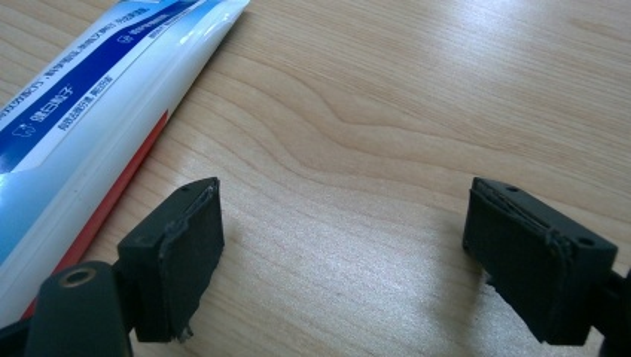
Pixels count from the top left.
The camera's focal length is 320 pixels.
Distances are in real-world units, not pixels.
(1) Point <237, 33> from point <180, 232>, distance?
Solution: 12.0 cm
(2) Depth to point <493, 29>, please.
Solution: 15.5 cm
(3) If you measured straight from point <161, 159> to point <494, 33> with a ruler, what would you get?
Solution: 15.9 cm
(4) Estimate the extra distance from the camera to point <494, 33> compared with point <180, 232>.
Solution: 8.7 cm
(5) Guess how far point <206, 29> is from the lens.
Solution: 13.3 cm
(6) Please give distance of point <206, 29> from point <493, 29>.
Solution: 13.3 cm
